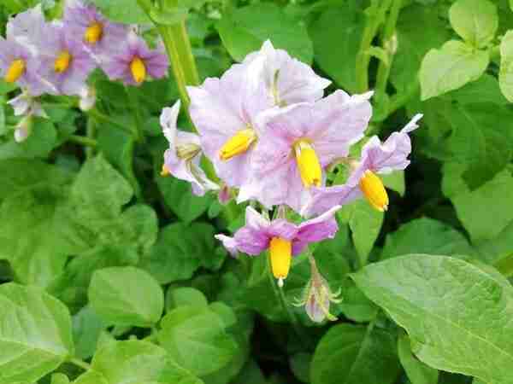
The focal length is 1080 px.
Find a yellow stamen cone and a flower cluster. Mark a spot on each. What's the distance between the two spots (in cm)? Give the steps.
Yellow stamen cone: at (280, 258), depth ≈ 22.2 cm
Flower cluster: at (282, 151), depth ≈ 21.9 cm
Difference across the image ≈ 2.2 cm
Depth difference = 22.2 − 21.9 = 0.3 cm
Straight-line distance = √(difference across the image² + depth difference²) = √(2.2² + 0.3²) = 2.2 cm
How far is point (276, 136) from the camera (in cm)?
21.6
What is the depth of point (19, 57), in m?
0.31
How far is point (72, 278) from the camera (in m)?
0.31
